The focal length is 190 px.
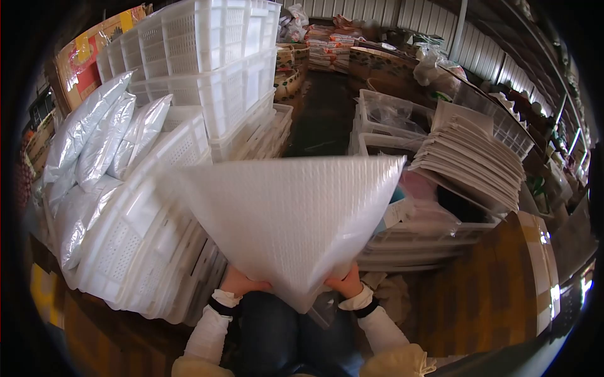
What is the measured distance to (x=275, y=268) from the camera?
0.816ft

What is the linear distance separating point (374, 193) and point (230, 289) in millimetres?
315

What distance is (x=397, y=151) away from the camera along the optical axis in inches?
26.57

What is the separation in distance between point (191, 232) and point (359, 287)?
38.5cm

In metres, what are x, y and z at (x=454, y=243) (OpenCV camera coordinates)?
(0.451, 0.157, 0.460)

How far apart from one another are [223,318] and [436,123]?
3.402ft

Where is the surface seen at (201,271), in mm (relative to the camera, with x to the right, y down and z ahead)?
(-278, 203, 414)

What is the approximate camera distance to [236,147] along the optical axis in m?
0.507

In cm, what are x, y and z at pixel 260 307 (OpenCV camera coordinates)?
(-11.3, 27.0, 38.5)

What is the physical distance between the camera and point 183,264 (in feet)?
1.135

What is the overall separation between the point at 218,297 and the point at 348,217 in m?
0.312

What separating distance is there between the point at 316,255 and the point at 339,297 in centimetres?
24.6

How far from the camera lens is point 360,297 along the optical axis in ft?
1.173

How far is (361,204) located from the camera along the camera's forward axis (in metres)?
0.219

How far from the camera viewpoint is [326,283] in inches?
13.00

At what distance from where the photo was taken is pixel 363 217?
0.232 metres

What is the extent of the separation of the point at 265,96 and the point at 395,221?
57.5 centimetres

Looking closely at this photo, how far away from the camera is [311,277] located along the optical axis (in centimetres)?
25.0

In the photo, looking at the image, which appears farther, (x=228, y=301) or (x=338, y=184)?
(x=228, y=301)
